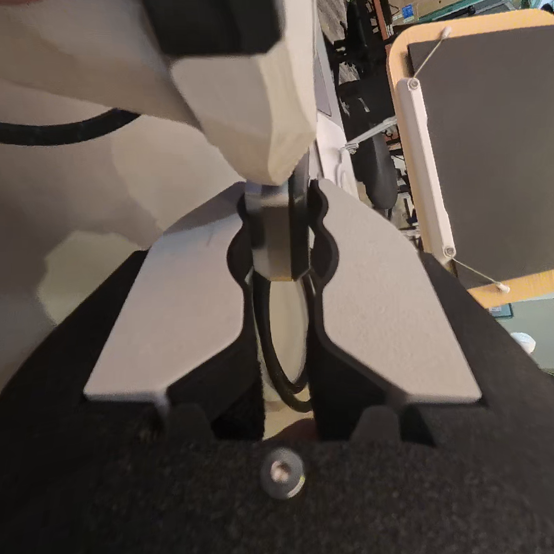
Operator: i need the depth for the switch located at (x=276, y=237)
Give it in centimeters.
Robot: Approximately 10.9 cm.
Operator: Range to the point at (x=375, y=192) (centimeters)?
Robot: It's about 155.5 cm away.
Operator: If I'm looking through this camera, how far away is the point at (x=366, y=170) (centimeters)?
Robot: I'd say 154.4 cm.
Operator: Depth of the point at (x=59, y=345) from the viewer (centimeters)?
Robot: It's 7.4 cm away.
Operator: Pick the farther one: the point at (x=469, y=214) or the point at (x=351, y=132).
Robot: The point at (x=351, y=132), by depth.
Operator: please estimate depth for the point at (x=500, y=273)
Give it in centimeters.
Robot: Roughly 41.9 cm.
Operator: How far off is the point at (x=549, y=223) from whoever took this picture (centimeters)?
Robot: About 42.3 cm from the camera.
